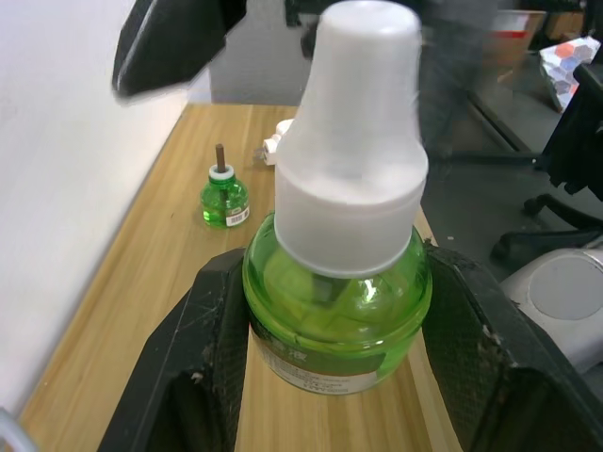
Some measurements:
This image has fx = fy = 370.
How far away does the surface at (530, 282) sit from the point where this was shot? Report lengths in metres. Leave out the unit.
0.310

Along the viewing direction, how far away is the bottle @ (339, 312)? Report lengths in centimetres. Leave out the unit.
6.7

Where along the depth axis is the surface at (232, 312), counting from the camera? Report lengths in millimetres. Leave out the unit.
69

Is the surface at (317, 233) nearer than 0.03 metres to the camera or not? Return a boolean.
false

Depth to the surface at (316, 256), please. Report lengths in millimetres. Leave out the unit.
64

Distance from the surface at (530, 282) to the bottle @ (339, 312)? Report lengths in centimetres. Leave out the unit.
30.8

